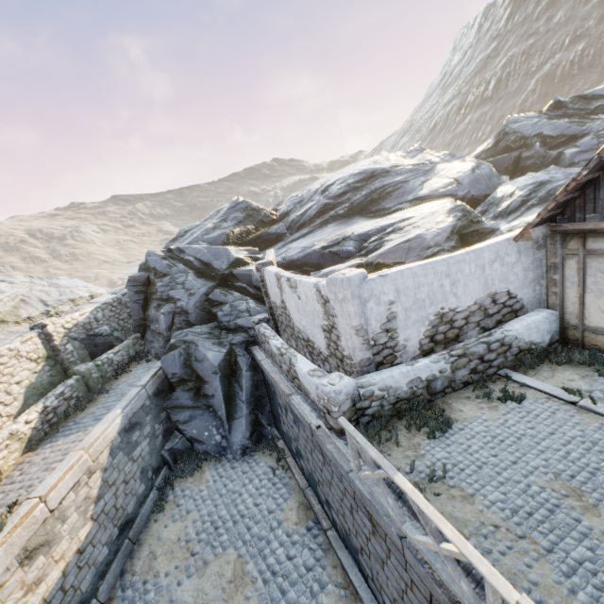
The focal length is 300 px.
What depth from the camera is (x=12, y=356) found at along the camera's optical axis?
1024 cm

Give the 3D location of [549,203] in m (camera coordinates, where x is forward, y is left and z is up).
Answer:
(5.82, -4.77, 1.90)

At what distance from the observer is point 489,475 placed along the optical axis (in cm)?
489

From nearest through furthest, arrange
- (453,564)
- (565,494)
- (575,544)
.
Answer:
(453,564)
(575,544)
(565,494)

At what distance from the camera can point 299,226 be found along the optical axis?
20.5 metres

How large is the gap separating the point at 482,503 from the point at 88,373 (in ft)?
43.6

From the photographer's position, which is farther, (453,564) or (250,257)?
(250,257)

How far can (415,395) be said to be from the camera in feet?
22.0

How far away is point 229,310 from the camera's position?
43.2ft

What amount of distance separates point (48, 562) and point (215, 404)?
585 cm

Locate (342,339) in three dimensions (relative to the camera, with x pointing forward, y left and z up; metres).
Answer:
(6.93, -0.92, -0.86)

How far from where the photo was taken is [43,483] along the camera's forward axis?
24.1ft

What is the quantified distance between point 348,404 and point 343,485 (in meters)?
1.94

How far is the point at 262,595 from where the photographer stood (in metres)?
6.97

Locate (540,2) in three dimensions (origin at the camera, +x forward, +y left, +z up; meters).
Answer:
(77.06, -60.81, 76.46)

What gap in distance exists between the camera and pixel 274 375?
9.79 meters

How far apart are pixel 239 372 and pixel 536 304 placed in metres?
9.86

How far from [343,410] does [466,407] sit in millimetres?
2657

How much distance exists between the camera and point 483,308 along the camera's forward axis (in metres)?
7.22

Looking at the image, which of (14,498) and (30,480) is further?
(30,480)

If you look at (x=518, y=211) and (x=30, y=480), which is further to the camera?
(x=518, y=211)

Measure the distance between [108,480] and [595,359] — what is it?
12908mm

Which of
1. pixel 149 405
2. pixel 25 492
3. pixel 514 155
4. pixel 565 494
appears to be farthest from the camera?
pixel 514 155
